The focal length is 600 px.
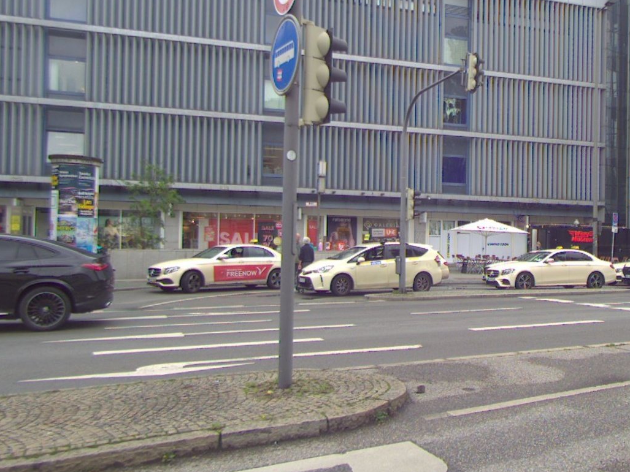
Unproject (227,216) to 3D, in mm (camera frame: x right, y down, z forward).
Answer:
(-5235, -1200, 39121)

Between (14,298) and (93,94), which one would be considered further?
(93,94)

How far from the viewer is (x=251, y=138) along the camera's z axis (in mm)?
36323

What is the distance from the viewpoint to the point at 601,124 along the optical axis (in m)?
39.5

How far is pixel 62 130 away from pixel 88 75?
407 centimetres

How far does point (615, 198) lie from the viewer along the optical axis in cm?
4009

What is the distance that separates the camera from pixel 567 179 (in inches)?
1564

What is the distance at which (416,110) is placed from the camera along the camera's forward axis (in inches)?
1482

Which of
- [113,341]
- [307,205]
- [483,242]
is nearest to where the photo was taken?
[113,341]

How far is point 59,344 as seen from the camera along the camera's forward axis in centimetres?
904

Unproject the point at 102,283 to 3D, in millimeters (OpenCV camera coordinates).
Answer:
(-3588, 791, 11302)

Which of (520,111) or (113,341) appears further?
(520,111)

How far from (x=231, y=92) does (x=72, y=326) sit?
87.4 feet

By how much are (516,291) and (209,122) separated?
23.2 m

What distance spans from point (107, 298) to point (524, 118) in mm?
33591

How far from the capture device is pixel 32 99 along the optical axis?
3529cm

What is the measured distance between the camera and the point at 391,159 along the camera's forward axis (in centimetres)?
3763

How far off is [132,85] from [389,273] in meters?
23.1

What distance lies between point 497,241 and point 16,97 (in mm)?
29158

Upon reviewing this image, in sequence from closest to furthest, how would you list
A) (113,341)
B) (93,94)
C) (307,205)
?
(113,341), (93,94), (307,205)

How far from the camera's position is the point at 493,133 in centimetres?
3819

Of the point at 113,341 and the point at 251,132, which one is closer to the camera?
the point at 113,341

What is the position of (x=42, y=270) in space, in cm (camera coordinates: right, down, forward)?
(-441, 55, 1094)
